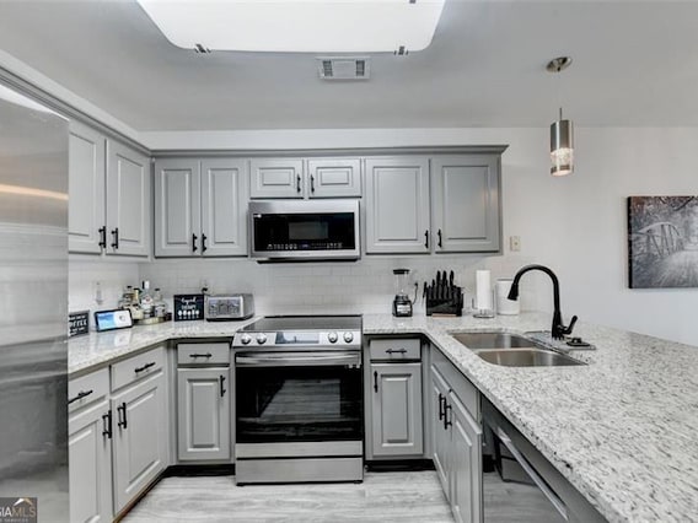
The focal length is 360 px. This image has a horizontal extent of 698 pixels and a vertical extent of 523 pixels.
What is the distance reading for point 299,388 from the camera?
219cm

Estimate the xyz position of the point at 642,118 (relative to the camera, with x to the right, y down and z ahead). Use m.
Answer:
(2.28, -1.12, 2.77)

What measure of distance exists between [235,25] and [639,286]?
11.1ft

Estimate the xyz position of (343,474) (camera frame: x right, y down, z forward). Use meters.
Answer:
(-0.03, 1.29, 2.18)

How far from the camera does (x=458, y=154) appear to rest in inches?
103

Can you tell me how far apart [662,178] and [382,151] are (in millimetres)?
2379

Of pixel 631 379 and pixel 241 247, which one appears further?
pixel 241 247

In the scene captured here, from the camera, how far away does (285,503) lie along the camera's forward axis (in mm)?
2008

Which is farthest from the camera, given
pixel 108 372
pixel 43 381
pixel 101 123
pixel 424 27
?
pixel 101 123

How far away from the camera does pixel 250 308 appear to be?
2826 millimetres

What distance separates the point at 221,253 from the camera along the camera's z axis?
2658 mm

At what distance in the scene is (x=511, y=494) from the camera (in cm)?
103

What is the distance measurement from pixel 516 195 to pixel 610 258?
924mm

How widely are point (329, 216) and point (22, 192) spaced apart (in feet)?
5.77

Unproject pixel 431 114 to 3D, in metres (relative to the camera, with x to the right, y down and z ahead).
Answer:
(0.62, -1.09, 2.66)

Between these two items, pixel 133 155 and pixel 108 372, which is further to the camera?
pixel 133 155

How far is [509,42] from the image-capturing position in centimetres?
180

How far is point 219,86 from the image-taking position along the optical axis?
2.22 meters

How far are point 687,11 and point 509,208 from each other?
60.4 inches

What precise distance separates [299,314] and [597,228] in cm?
256

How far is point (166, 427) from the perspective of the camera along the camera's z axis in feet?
7.35

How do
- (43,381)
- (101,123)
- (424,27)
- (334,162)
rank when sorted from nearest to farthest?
(43,381) < (424,27) < (101,123) < (334,162)

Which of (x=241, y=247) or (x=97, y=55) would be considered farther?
(x=241, y=247)
